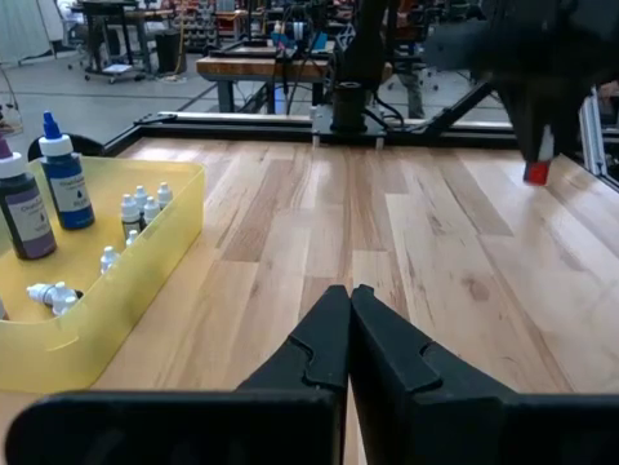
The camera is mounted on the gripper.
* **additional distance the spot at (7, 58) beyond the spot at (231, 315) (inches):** 156.9
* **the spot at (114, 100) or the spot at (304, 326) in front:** spot at (304, 326)
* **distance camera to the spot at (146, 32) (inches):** 181.4
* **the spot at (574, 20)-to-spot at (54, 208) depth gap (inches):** 7.5
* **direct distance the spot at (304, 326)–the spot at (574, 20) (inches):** 12.1
